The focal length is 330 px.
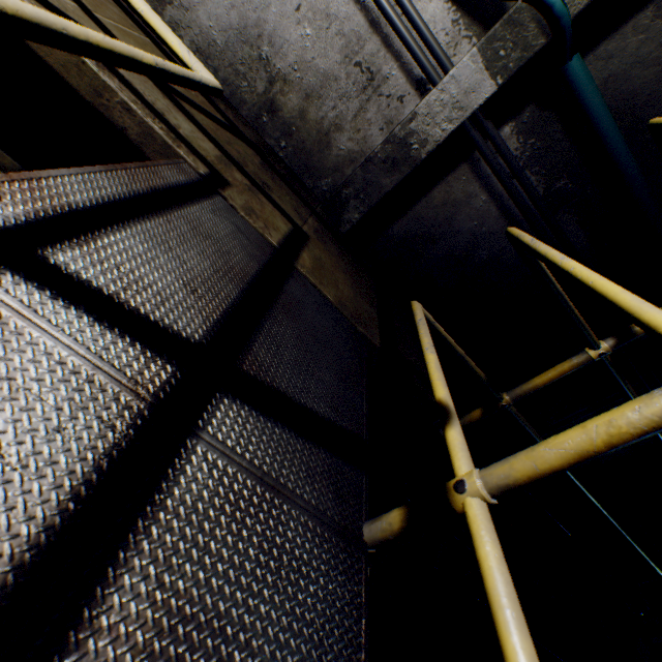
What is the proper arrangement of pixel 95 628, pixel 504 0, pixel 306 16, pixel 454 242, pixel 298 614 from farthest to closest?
1. pixel 454 242
2. pixel 306 16
3. pixel 504 0
4. pixel 298 614
5. pixel 95 628

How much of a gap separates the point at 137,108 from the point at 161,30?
0.87 feet

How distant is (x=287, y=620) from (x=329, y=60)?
277 centimetres

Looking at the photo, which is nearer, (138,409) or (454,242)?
(138,409)

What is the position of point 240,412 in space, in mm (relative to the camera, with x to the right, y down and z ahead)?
(-197, 176, 719)

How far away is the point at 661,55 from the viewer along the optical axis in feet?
6.38

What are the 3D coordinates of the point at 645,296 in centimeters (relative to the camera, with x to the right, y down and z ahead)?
(257, -28, 270)

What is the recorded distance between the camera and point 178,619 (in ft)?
1.42

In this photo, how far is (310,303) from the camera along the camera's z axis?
4.38ft

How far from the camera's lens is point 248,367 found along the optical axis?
0.83 metres

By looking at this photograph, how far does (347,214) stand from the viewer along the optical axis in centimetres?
242

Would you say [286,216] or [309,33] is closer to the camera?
[286,216]

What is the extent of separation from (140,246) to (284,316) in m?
0.47

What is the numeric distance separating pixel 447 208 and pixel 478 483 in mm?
2335

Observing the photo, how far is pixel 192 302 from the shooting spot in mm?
817

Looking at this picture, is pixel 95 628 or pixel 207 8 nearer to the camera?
pixel 95 628

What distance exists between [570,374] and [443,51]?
9.55ft

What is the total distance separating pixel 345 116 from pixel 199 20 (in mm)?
1092

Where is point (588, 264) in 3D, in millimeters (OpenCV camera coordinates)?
(2042, -530, 2629)

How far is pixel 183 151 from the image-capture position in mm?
1267

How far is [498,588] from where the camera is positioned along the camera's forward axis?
518 millimetres

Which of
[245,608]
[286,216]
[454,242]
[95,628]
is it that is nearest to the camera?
[95,628]

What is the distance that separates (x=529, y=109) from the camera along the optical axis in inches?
85.6
